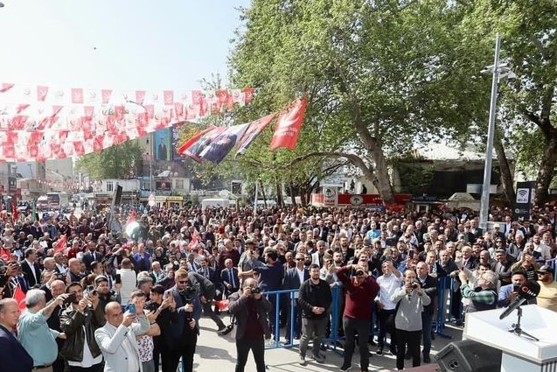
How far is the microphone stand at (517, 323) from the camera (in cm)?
271.9
